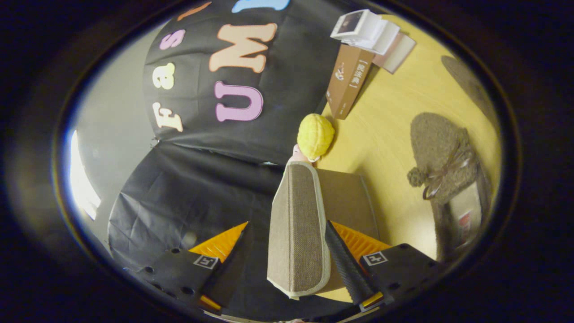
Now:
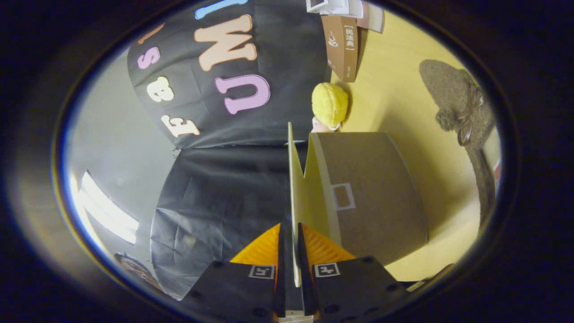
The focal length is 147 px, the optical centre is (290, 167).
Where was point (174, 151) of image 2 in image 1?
[153, 141]
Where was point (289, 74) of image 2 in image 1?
[286, 97]
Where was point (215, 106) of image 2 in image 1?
[206, 108]
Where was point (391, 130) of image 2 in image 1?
[365, 170]
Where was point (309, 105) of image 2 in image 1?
[295, 132]
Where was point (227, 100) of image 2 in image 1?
[219, 106]
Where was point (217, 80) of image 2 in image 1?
[218, 83]
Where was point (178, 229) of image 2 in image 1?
[136, 220]
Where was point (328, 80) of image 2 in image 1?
[319, 112]
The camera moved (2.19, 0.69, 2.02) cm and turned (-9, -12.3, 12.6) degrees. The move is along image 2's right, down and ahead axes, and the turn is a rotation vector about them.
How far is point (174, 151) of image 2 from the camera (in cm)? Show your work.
Match in image 1: (153, 141)
Lens distortion: too large to triangulate
Estimated depth ≈ 120.1 cm
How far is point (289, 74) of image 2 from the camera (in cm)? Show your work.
Match in image 1: (286, 97)
Lens distortion: too large to triangulate
Estimated depth ≈ 64.7 cm
